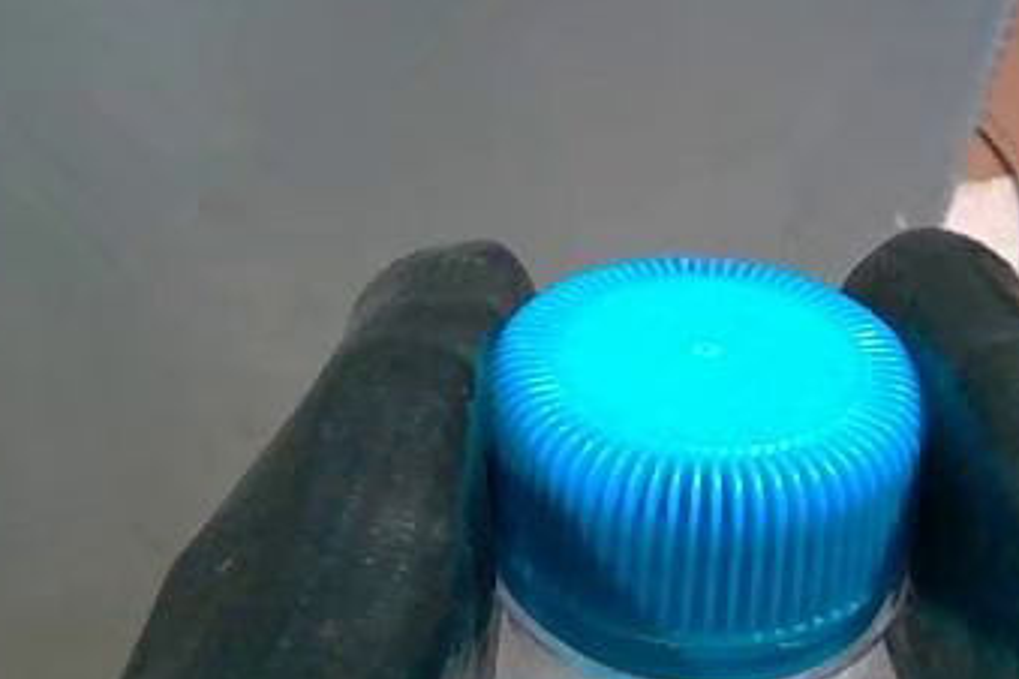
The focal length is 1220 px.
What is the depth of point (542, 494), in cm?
7.2
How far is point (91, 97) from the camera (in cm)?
25.4
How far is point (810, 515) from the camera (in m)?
0.07
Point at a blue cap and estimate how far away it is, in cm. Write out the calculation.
Location: (707, 416)
Endpoints: (497, 470), (912, 470)
Apparent size = 912 - 497 = 415 px
Real size ~ 2.5 cm
Distance = focal length * real size / apparent size = 1220 * 2.5 / 415 = 7.3 cm
